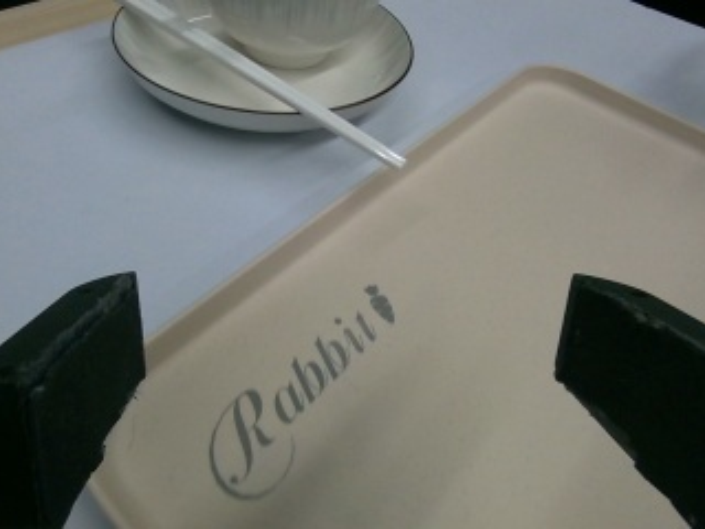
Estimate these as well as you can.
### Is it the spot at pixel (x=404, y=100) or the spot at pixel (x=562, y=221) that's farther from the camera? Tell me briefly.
The spot at pixel (x=404, y=100).

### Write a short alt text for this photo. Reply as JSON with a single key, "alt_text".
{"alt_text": "Two dark gripper fingers above a beige tray printed with the word Rabbit, with a cup and saucer behind it"}

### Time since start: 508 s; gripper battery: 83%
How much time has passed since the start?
508 s

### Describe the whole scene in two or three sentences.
A beige tray with the word "Rabbit" printed on it lies on a pale bluish-white surface. Behind it is a light-colored cup on a dark-rimmed saucer, with a thin white stick-like object lying across the saucer and reaching over the tray's edge. Two dark gripper fingers come in from the left and right sides of the view.

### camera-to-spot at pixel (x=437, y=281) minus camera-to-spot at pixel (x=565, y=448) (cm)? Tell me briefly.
By about 4.0 centimetres.

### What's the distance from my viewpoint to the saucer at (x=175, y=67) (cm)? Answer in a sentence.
It's roughly 29.1 centimetres from the lens.

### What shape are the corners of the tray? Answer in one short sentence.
The tray's corners are rounded.

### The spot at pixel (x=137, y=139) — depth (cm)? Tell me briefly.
Depth: 25.7 centimetres.

